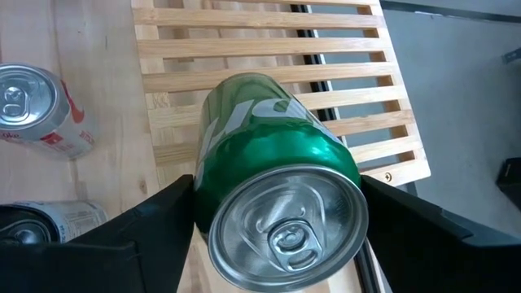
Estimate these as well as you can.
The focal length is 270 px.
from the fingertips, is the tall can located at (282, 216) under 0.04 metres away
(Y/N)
Y
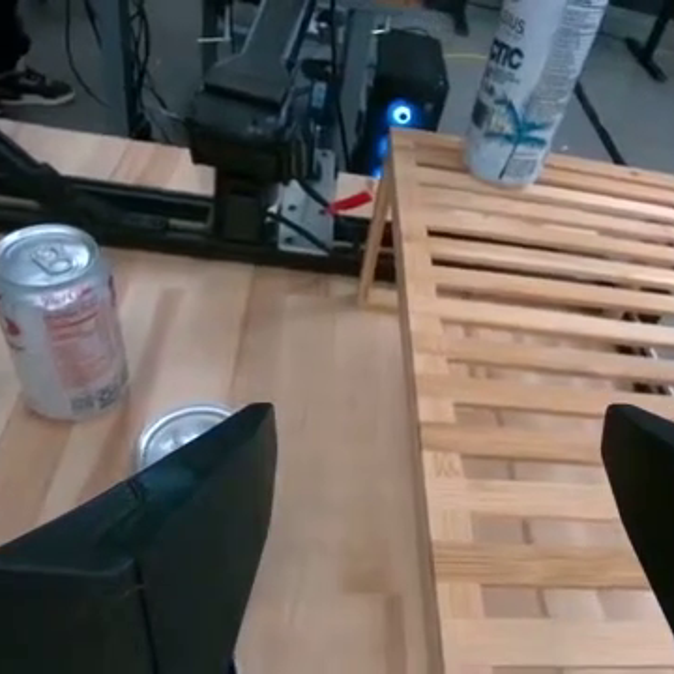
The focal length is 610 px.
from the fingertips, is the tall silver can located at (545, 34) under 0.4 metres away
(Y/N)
Y
